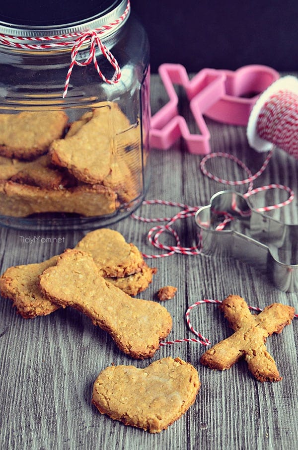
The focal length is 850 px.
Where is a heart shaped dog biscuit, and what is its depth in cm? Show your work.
Position in the image: (147, 393)
Edge pixels: (92, 400), (199, 387)
Size in pixels = sqrt((199 - 92)^2 + (400 - 387)^2) = 108 px
Actual size: about 6.0 cm
Distance from the camera = focal length * actual size / size in pixels = 850 * 6.0 / 108 = 47.2 cm
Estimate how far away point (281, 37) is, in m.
0.698
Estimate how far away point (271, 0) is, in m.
0.669
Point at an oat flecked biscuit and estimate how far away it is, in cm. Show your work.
Position in the image: (106, 304)
Edge pixels: (48, 267), (160, 341)
Size in pixels = sqrt((160 - 48)^2 + (341 - 267)^2) = 134 px
Actual size: about 7.9 cm
Distance from the camera = focal length * actual size / size in pixels = 850 * 7.9 / 134 = 50.1 cm
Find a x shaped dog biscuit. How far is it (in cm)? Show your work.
Position in the image: (249, 338)
Edge pixels: (224, 369), (273, 303)
Size in pixels = sqrt((273 - 224)^2 + (369 - 303)^2) = 82 px
Actual size: about 4.8 cm
Distance from the camera = focal length * actual size / size in pixels = 850 * 4.8 / 82 = 49.8 cm
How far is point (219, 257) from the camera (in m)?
0.558
